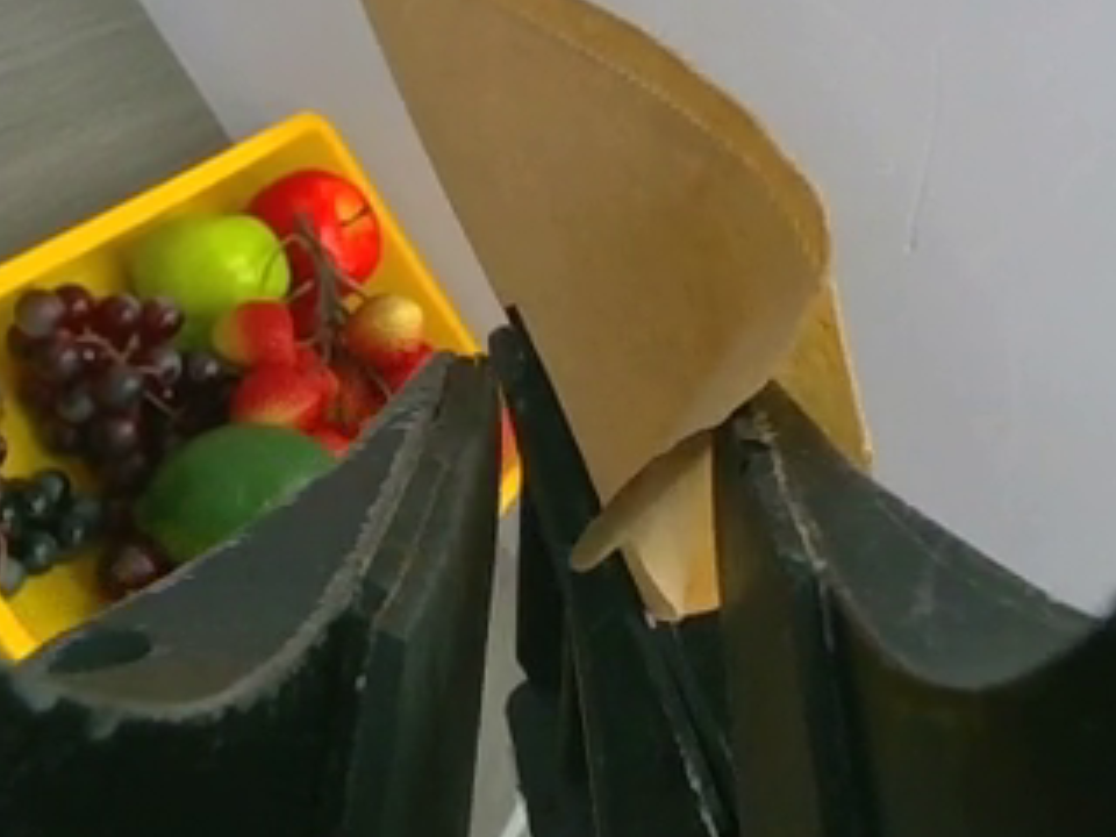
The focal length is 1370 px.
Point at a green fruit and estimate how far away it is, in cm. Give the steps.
Pixel: (245, 472)
Edge pixels: (143, 528), (302, 434)
Apparent size = sqrt((302 - 143)**2 + (528 - 434)**2) = 185 px
True size ~ 7.4 cm
Depth = focal length * true size / apparent size = 1370 * 7.4 / 185 = 54.8 cm
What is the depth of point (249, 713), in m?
0.050
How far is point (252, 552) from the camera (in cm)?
9.0
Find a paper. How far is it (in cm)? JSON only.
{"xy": [632, 210], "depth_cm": 13.8}
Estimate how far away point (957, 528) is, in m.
0.825
